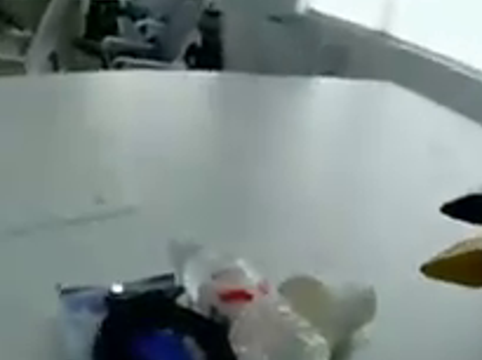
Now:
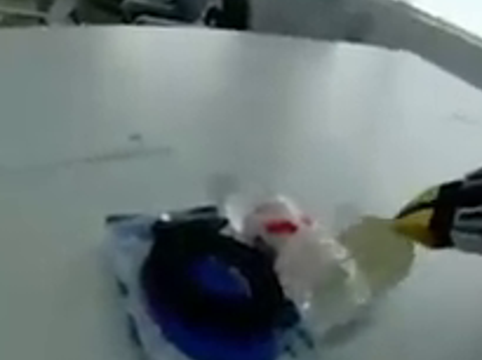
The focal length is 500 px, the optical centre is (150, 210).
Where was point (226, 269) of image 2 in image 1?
[181, 340]
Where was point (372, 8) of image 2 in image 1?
[350, 39]
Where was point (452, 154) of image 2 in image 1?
[432, 188]
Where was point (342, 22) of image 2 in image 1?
[320, 55]
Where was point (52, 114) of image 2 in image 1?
[15, 173]
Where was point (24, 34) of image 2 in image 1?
out of view
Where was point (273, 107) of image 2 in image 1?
[243, 155]
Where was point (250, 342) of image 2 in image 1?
out of view
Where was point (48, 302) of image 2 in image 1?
out of view
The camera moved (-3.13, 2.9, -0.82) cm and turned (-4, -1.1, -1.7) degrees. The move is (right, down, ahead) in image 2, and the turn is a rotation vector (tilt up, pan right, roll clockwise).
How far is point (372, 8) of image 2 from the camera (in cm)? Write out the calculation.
In image 1: (350, 39)
Lens distortion: too large to triangulate
Depth by eye ≈ 226.4 cm
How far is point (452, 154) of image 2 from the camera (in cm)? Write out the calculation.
In image 1: (432, 188)
Lens distortion: too large to triangulate
Depth by eye ≈ 70.7 cm
